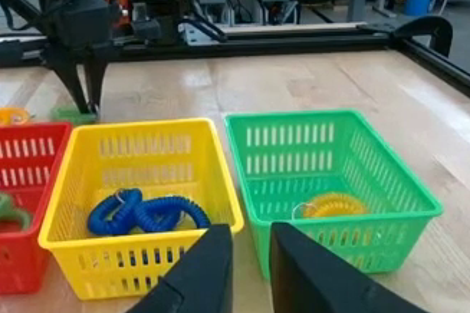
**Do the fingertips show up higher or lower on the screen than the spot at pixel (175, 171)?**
Lower

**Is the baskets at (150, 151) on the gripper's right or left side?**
Left

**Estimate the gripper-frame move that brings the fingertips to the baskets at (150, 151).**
Left by 5.5 cm, then down by 6.8 cm, then forward by 26.0 cm

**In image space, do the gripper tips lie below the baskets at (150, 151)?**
Yes

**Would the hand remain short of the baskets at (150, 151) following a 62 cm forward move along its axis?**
No

